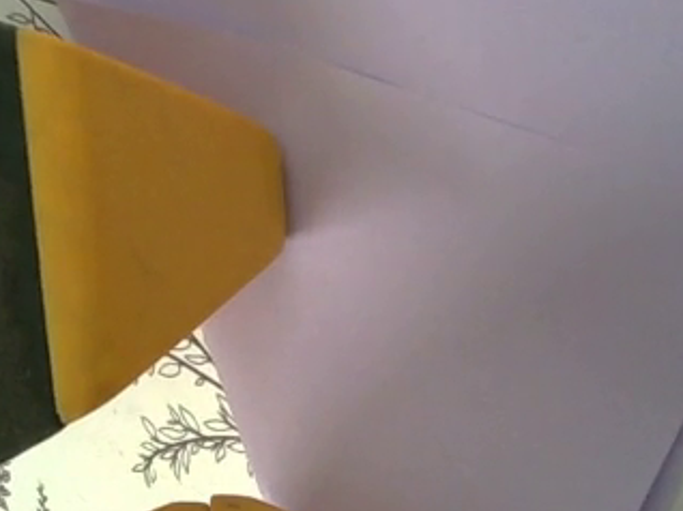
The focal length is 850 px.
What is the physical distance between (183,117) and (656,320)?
49 millimetres

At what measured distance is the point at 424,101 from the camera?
0.307 feet

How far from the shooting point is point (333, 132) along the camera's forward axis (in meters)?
0.100

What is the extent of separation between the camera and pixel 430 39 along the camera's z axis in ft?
0.301

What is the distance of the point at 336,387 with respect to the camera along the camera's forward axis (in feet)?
0.350

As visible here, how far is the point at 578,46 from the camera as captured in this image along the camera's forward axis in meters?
0.084

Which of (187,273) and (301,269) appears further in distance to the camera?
(301,269)

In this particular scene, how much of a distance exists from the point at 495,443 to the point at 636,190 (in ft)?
0.103

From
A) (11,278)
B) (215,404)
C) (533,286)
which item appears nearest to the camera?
(11,278)

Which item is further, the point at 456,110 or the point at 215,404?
the point at 215,404

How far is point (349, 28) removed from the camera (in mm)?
97

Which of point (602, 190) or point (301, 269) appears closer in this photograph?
point (602, 190)

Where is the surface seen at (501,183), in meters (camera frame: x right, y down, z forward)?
(0.016, -0.007, 0.091)

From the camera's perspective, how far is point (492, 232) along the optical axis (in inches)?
3.63

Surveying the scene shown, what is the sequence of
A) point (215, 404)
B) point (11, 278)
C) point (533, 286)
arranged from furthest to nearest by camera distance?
point (215, 404), point (533, 286), point (11, 278)

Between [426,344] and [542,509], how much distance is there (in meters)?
0.021

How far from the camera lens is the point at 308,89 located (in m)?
0.101

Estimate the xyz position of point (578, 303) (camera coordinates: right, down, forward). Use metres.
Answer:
(0.023, 0.005, 0.089)

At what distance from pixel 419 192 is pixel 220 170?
0.073ft

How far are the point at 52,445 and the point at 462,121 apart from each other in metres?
0.092

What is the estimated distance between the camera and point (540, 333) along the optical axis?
0.300ft

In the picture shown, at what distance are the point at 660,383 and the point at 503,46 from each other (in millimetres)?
36

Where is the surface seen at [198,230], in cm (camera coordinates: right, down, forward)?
(-1.5, -0.3, 8.7)
